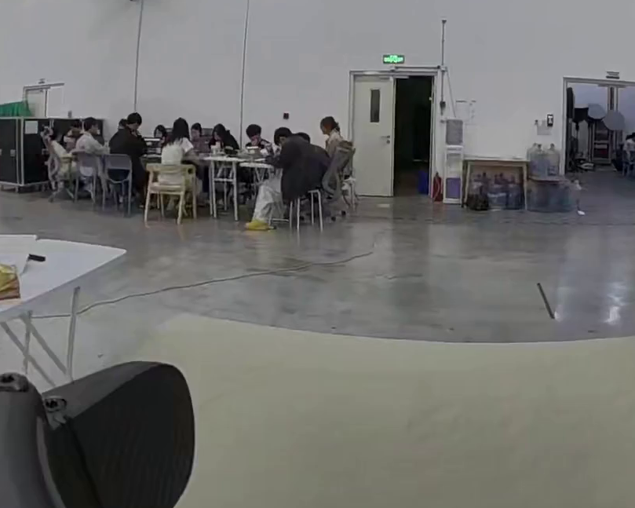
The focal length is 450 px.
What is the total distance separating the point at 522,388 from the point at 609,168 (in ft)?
25.218

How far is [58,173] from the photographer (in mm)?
6399

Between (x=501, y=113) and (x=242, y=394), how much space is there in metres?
6.655

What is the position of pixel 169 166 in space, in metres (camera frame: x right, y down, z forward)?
(-1.843, -0.978, 5.295)

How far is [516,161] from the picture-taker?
238.46 inches

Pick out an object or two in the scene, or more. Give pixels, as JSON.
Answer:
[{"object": "white folding table", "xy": [25, 267]}]

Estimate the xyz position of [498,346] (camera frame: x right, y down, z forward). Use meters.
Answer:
(0.531, 0.300, 1.274)

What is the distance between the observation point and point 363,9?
6.595 m

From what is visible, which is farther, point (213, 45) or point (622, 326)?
point (213, 45)

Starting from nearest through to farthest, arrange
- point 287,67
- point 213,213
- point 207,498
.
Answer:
point 207,498 → point 213,213 → point 287,67

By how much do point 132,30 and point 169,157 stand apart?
4.579m

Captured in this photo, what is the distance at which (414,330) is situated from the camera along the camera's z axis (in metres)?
2.594

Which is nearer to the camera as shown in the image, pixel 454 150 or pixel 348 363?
pixel 348 363

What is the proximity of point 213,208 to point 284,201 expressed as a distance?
1.289m

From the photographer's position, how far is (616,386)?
95.3cm

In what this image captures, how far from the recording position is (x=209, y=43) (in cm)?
752.1

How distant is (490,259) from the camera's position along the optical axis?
3.880 metres

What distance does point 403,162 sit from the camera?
7560 millimetres
